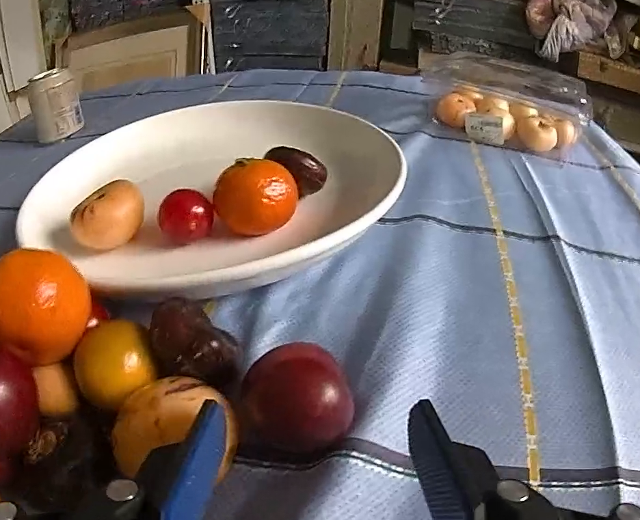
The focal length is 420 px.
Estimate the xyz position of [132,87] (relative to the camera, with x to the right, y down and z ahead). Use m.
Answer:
(-0.306, -0.294, 0.610)

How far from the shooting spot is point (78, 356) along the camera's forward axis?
0.141 m

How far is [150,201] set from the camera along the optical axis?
27.8cm

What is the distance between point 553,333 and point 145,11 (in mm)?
1633

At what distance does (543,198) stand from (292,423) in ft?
0.888

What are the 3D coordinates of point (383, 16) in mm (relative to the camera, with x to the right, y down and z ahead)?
(203, -791, 1180)

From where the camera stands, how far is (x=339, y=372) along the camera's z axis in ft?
0.458

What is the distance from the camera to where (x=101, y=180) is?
29.7 centimetres

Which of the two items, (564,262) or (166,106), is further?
(166,106)

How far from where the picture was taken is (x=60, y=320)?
0.131 m

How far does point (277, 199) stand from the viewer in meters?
0.221

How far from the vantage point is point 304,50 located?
1.262 m

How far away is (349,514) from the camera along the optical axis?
0.117 meters

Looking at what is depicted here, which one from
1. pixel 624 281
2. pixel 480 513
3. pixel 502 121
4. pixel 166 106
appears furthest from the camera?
pixel 166 106

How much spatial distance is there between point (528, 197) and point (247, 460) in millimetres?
276

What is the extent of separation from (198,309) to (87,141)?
1.236 ft

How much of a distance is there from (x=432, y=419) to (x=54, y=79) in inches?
20.59

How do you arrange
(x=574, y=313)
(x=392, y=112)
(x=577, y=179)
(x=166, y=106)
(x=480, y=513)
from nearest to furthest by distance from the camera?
(x=480, y=513) < (x=574, y=313) < (x=577, y=179) < (x=392, y=112) < (x=166, y=106)

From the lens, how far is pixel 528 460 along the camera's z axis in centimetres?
13.5

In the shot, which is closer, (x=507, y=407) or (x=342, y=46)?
(x=507, y=407)

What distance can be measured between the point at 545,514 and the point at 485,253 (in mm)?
194

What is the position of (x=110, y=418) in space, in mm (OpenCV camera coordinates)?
(-80, 58, 137)

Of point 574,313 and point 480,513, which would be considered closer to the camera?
point 480,513
